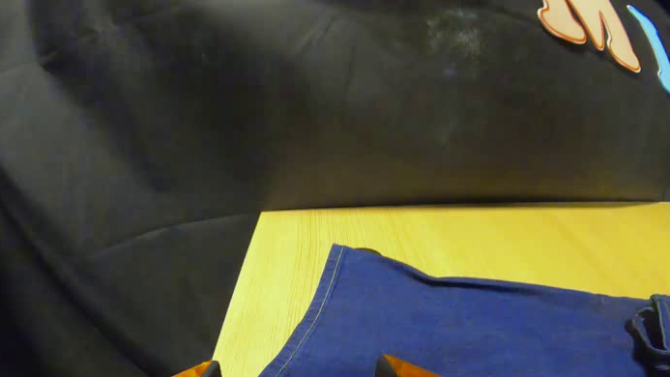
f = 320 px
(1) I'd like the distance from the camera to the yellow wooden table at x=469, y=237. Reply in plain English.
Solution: In this image, the depth of the yellow wooden table at x=469, y=237 is roughly 386 millimeters.
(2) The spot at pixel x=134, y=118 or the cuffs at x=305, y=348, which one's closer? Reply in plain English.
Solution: Looking at the cuffs at x=305, y=348 and the spot at pixel x=134, y=118, the camera sits closer to the cuffs at x=305, y=348.
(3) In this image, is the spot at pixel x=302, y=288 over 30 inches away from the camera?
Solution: No.
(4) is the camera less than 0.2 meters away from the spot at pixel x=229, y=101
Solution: No.
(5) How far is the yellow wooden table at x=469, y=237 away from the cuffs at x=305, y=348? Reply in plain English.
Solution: Measured point to point, the yellow wooden table at x=469, y=237 and the cuffs at x=305, y=348 are 272 millimeters apart.
